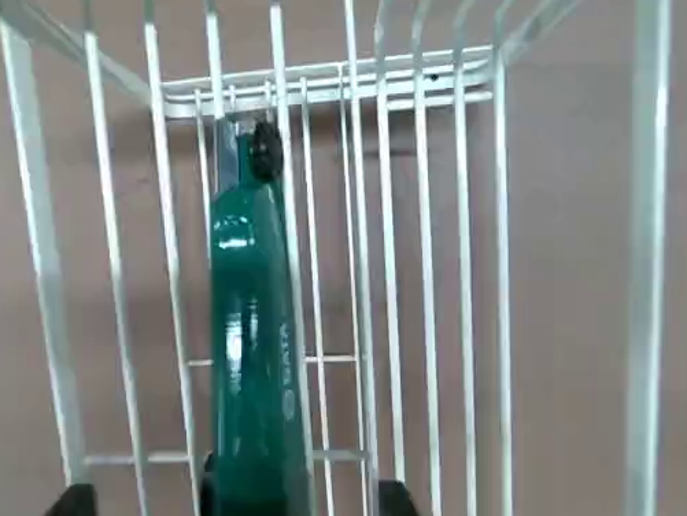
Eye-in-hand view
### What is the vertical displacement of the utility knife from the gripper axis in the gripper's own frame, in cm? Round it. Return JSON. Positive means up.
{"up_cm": 3}

